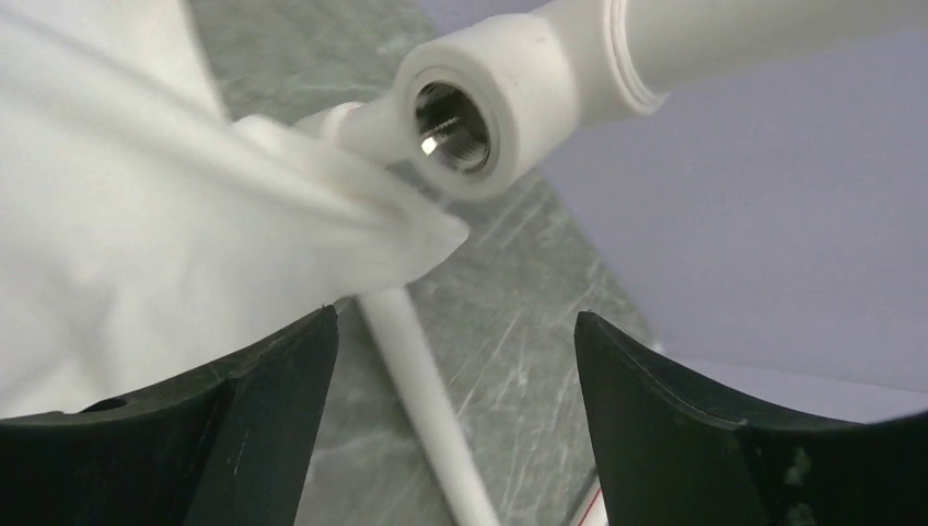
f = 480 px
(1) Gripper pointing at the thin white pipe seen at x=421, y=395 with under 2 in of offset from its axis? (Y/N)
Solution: N.
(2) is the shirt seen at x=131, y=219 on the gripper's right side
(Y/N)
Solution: N.
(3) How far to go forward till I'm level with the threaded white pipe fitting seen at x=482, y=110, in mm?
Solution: 10 mm.
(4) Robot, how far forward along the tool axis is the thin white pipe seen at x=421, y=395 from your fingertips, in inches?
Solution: 1.2 in.
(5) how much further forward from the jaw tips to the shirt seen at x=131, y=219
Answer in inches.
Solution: 1.9 in.
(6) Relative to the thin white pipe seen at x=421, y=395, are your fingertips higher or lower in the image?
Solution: Higher.
